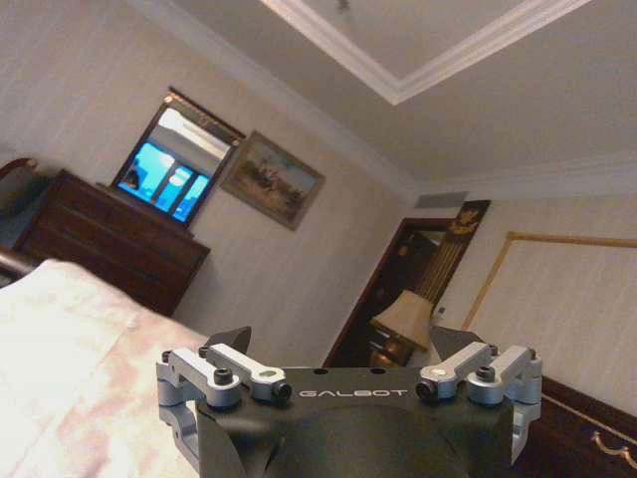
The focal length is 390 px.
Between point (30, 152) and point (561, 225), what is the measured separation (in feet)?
11.03

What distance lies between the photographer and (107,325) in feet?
3.75

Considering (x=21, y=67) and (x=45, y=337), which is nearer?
(x=45, y=337)

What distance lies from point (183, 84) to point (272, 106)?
30.86 inches

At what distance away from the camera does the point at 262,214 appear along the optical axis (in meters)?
3.67

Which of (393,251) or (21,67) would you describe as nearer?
(21,67)

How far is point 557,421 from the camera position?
5.691 ft

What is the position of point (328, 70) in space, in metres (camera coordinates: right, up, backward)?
(0.071, 1.324, -2.987)

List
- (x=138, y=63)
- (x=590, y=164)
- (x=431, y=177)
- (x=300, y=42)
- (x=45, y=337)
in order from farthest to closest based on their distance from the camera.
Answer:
(x=431, y=177) > (x=138, y=63) > (x=300, y=42) > (x=590, y=164) > (x=45, y=337)

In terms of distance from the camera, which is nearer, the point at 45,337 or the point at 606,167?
the point at 45,337

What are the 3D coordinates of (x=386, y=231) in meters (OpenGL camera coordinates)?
(0.697, 0.128, -4.094)

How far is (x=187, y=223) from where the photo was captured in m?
3.43

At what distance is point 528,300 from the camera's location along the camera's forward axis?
88.96 inches

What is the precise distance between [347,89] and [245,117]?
3.305 feet

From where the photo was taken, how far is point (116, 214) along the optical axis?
2824 mm

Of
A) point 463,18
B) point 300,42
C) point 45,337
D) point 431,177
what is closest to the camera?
point 45,337

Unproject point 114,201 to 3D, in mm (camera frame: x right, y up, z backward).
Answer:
(-1472, 303, -2812)

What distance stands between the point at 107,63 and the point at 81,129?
590 millimetres

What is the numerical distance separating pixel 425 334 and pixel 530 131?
146.8 centimetres

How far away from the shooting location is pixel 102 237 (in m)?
2.81

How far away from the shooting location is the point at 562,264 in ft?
7.19

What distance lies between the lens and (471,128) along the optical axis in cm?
275.7

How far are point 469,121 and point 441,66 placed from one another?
456 mm
